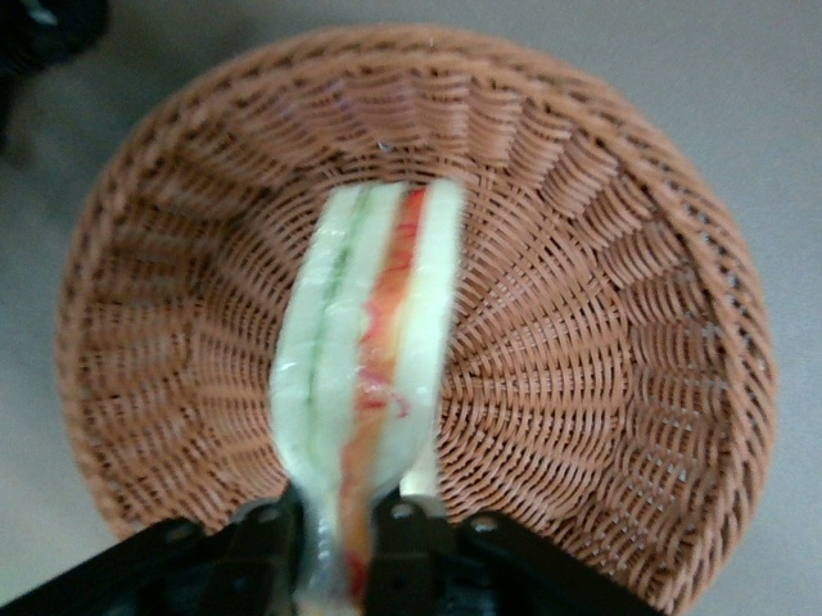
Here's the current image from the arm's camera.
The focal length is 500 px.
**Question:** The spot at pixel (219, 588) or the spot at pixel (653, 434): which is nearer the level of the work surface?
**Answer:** The one that's lower is the spot at pixel (653, 434).

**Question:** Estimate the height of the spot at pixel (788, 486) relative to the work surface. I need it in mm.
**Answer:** Relative to the work surface, the height of the spot at pixel (788, 486) is 0 millimetres.

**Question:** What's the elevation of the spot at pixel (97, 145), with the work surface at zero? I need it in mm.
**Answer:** Relative to the work surface, the height of the spot at pixel (97, 145) is 0 millimetres.

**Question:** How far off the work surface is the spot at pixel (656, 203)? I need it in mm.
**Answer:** Measured up from the work surface, the spot at pixel (656, 203) is at 51 millimetres.

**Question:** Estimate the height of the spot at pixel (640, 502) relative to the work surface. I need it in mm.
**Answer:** Relative to the work surface, the height of the spot at pixel (640, 502) is 30 millimetres.

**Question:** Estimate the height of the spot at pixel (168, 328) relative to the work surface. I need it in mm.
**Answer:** The spot at pixel (168, 328) is 19 millimetres above the work surface.

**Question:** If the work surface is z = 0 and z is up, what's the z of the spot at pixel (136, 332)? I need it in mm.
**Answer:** Relative to the work surface, the height of the spot at pixel (136, 332) is 33 millimetres.

